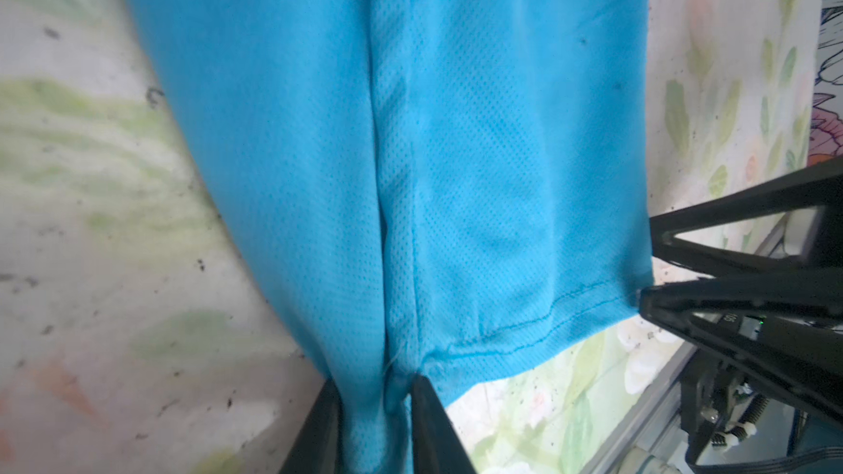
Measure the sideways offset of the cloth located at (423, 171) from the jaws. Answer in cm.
1.4 cm right
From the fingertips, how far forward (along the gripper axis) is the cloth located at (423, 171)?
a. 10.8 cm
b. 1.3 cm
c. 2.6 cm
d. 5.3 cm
c. 2.6 cm
